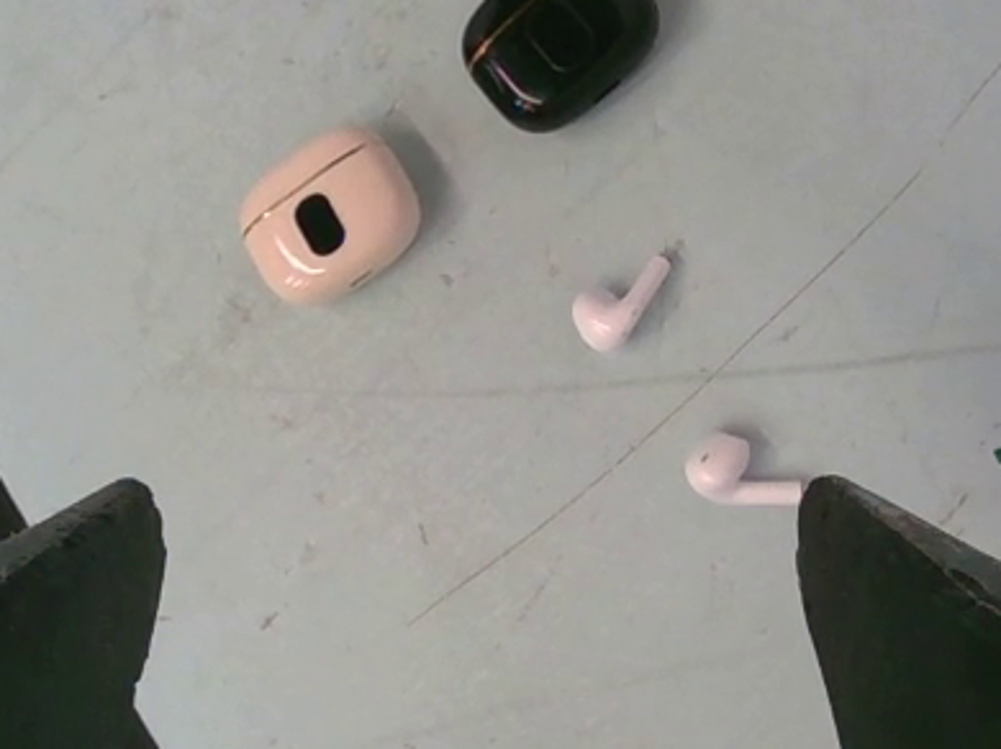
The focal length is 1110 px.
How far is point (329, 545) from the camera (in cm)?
33.7
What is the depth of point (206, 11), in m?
0.37
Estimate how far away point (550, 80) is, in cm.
30.7
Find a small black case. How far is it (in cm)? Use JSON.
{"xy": [563, 32], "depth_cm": 30.5}
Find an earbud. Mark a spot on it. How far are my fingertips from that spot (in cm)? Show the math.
Where the fingertips would meet: at (473, 501), depth ≈ 14.9 cm
Earbud: at (722, 455), depth ≈ 29.2 cm
Forward = object depth − fingertip depth = 29.2 − 14.9 = 14.3 cm
Right of the fingertips ≈ 6.5 cm
Down from the fingertips ≈ 0.5 cm
Total distance = √(forward² + right² + down²) = √(14.3² + 6.5² + 0.5²) = 15.7 cm
